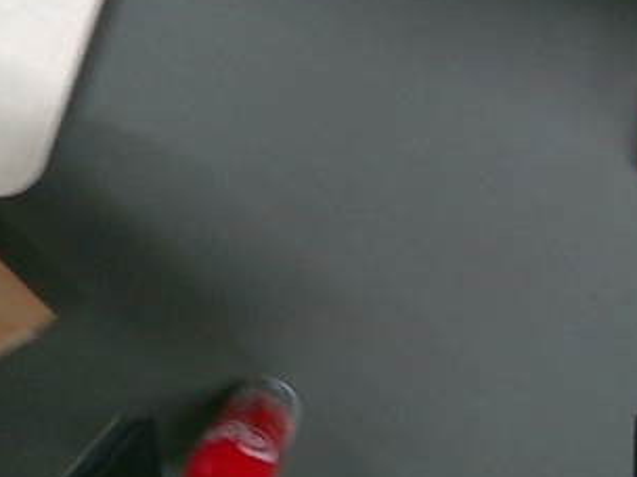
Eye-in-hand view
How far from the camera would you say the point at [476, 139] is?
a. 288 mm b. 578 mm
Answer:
b
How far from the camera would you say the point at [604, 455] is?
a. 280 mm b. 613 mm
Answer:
b
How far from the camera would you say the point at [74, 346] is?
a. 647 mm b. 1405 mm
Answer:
a
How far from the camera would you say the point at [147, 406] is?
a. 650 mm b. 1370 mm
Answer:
a
